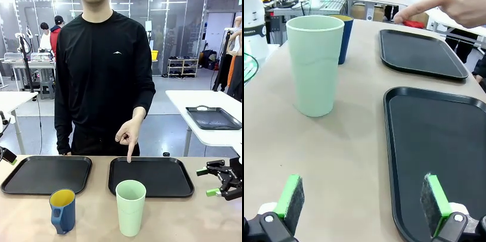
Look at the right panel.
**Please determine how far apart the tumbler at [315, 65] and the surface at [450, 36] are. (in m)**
1.571 m.

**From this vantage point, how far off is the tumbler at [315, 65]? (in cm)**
29.9 cm.

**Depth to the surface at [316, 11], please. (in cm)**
162.1 cm.

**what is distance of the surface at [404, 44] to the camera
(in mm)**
716 mm.

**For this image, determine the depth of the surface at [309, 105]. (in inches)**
14.0 in.

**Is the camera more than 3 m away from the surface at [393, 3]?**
No.

